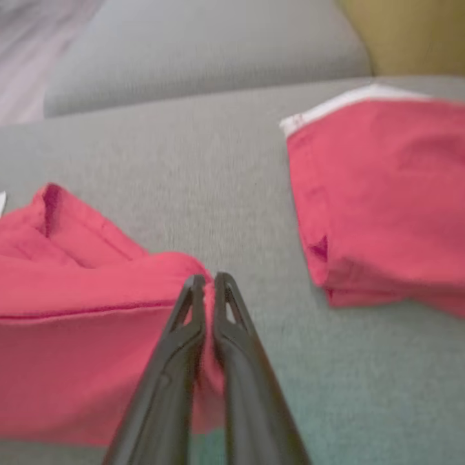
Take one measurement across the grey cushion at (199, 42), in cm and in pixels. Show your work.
Real size ≈ 49.1 cm
Endpoints: (60, 60), (348, 23)
Size in the image = √((348 − 60)² + (60 − 23)²) = 290 px
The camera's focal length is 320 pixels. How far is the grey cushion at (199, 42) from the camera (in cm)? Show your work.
Distance from the camera = focal length × real size / size in the image = 320 × 49.1 / 290 = 54.2 cm
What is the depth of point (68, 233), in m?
0.222
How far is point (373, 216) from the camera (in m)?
0.180
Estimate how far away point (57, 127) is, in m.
0.348
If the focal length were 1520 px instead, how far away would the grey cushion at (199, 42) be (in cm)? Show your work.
Distance from the camera = focal length × real size / size in the image = 1520 × 49.1 / 290 = 257.4 cm
